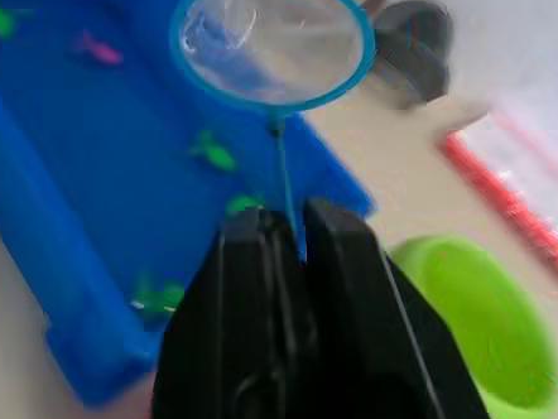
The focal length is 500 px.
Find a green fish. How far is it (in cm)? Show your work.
Location: (215, 153)
Edge pixels: (197, 141), (235, 161)
Size in the image = √((235 - 197)² + (161 - 141)²) = 43 px
True size ≈ 3.1 cm
Depth = focal length × true size / size in the image = 500 × 3.1 / 43 = 36.0 cm
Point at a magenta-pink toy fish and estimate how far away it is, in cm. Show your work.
Location: (100, 51)
Edge pixels: (81, 39), (117, 64)
Size in the image = √((117 - 81)² + (64 - 39)²) = 44 px
True size ≈ 3.2 cm
Depth = focal length × true size / size in the image = 500 × 3.2 / 44 = 36.4 cm
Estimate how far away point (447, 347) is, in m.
0.063
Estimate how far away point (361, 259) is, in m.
0.068
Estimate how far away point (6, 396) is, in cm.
21.3
